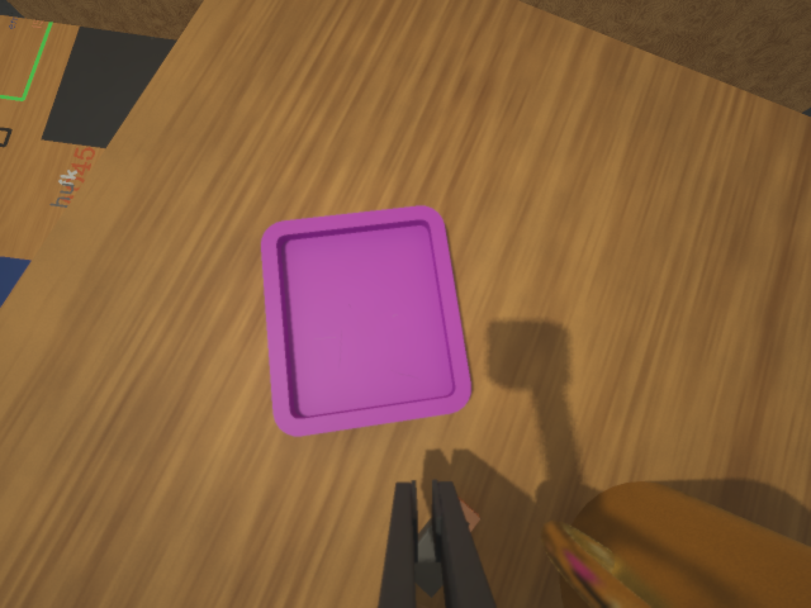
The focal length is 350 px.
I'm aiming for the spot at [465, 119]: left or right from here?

Should be right.

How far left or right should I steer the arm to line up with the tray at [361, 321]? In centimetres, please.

Approximately 2.7 cm left.

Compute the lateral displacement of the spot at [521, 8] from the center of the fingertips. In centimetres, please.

About 6.4 cm right, I think.

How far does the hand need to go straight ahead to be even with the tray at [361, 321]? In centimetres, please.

Looks like 6.0 cm.

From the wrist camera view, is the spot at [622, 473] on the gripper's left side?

no

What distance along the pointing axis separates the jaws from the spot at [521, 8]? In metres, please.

It's 0.146 m.

